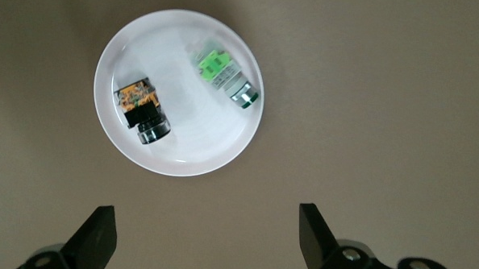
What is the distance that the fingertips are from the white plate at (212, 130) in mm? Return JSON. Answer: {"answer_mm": 199}
